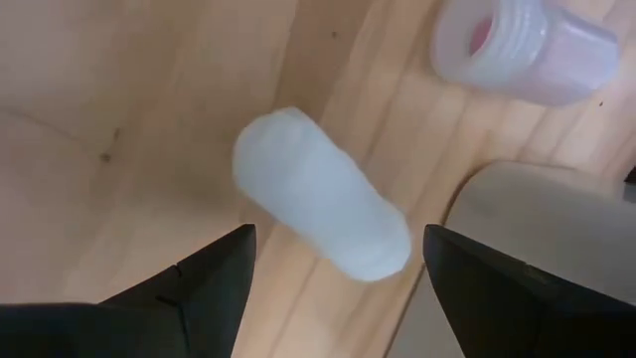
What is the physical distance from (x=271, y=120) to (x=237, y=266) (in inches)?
1.86

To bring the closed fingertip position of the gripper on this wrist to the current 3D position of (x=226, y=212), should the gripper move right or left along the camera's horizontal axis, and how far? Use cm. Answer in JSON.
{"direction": "left", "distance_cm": 4.3}

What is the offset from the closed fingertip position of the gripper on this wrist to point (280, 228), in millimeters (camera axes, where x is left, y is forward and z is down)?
(25, 19, 0)

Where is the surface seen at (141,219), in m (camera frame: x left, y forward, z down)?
(0.056, 0.103, 0.012)

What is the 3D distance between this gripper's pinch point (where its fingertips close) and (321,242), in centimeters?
2.2

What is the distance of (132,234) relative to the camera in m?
0.104

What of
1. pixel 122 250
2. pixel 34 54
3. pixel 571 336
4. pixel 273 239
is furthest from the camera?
pixel 273 239

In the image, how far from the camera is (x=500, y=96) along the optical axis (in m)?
0.148

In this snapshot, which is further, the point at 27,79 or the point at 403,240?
the point at 403,240

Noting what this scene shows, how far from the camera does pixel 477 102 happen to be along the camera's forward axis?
142 millimetres

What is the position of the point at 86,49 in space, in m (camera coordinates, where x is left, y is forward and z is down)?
(0.057, 0.079, -0.033)

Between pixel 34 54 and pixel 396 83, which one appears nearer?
pixel 34 54

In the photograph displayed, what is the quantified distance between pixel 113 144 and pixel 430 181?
0.127 meters

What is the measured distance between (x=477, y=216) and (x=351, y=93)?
85 mm

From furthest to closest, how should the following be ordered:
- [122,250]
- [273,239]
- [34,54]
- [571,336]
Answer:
[273,239]
[122,250]
[34,54]
[571,336]

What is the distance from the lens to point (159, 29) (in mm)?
84

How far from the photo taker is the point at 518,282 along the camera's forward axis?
0.216 ft

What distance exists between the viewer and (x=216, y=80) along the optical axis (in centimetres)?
9.5

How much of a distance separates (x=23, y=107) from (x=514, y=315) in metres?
0.124

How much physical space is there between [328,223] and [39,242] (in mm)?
92

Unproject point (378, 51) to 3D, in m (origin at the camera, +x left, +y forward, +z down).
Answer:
(-0.022, 0.114, -0.046)

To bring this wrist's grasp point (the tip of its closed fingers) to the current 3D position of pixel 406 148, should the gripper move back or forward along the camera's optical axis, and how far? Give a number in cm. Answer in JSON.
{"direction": "forward", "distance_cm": 2.7}

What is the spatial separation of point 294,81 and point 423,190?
8.3cm

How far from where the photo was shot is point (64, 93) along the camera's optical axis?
0.081 meters

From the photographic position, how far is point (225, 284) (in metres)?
0.076

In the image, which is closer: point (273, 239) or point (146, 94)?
point (146, 94)

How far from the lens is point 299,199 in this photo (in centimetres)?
11.6
